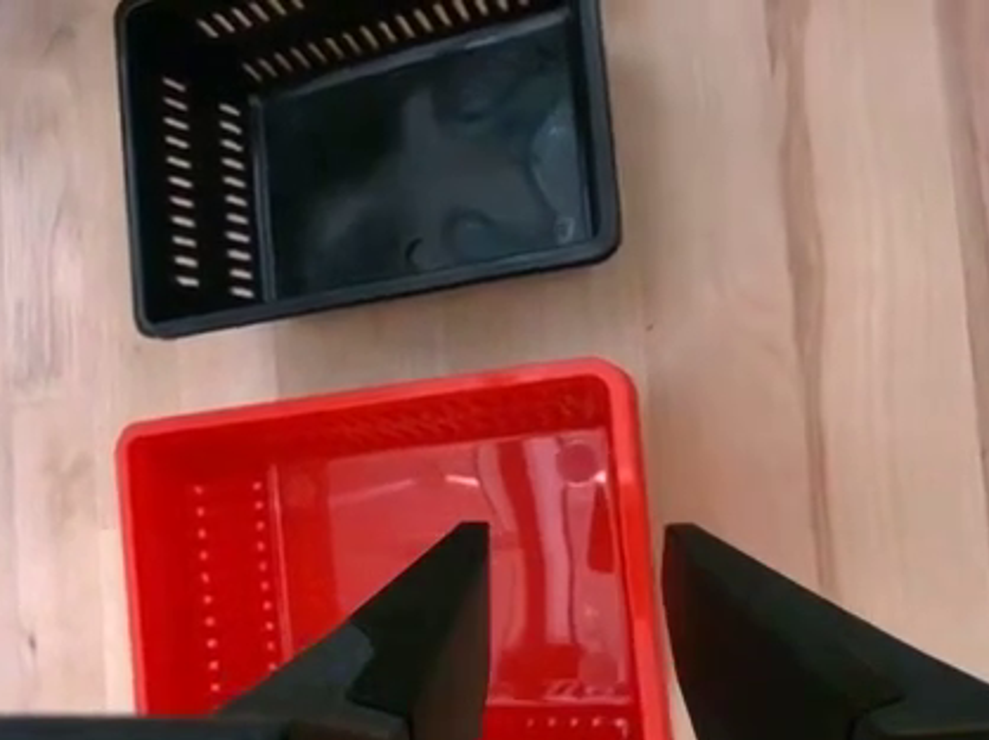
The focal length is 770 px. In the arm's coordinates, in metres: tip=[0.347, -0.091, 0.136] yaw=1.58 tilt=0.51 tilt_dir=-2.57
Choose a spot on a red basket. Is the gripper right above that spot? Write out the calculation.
Red basket: pixel (294, 497)
Going straight down, the gripper lands at: (640, 537)
Gap right in the image ≈ -0.128 m
Gap up in the image ≈ 0.009 m
Image right, in the arm's axes = (cos(yaw), sin(yaw)) = (cos(1.58), sin(1.58)) = (-0.009, 1.000)
Image up, in the arm's axes = (-sin(yaw), cos(yaw)) = (-1.000, -0.009)
Move = gap right * image right + gap up * image up = -0.128 * (-0.009, 1.000) + 0.009 * (-1.000, -0.009) = (-0.008, -0.128) m
New position = tip + move = (0.347, -0.091) + (-0.008, -0.128) = (0.339, -0.219) m
Length of the move = sqrt((-0.008)^2 + (-0.128)^2) = 0.128 m
Lined up (within 0.02 m)? 0.128 >= 0.02, so no
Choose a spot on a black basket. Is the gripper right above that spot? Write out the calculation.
Black basket: pixel (367, 138)
Going straight down, the gripper lands at: (640, 537)
Gap right in the image ≈ -0.104 m
Gap up in the image ≈ 0.139 m
Image right, in the arm's axes = (cos(yaw), sin(yaw)) = (cos(1.58), sin(1.58)) = (-0.009, 1.000)
Image up, in the arm's axes = (-sin(yaw), cos(yaw)) = (-1.000, -0.009)
Move = gap right * image right + gap up * image up = -0.104 * (-0.009, 1.000) + 0.139 * (-1.000, -0.009) = (-0.138, -0.105) m
New position = tip + move = (0.347, -0.091) + (-0.138, -0.105) = (0.209, -0.196) m
Length of the move = sqrt((-0.138)^2 + (-0.105)^2) = 0.173 m
Lined up (within 0.02 m)? 0.173 >= 0.02, so no
